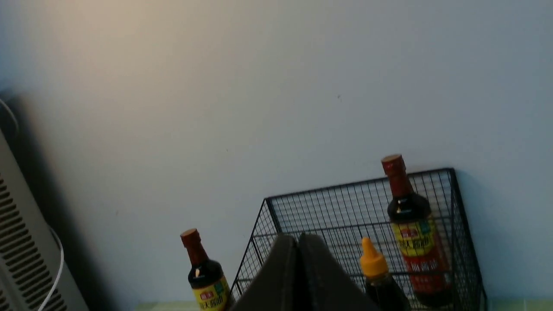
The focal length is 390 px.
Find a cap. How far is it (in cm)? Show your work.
Position in the image: (373, 260)
Opposite edges: (360, 260), (380, 253)
Span in pixels = √((380 - 360)² + (260 - 253)²) = 21 px
Actual span ≈ 2.5 cm
Distance = focal length × actual span / span in pixels = 390 × 2.5 / 21 = 46.4 cm
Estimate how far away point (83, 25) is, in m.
0.769
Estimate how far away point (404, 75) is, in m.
0.566
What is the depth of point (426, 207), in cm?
52.0
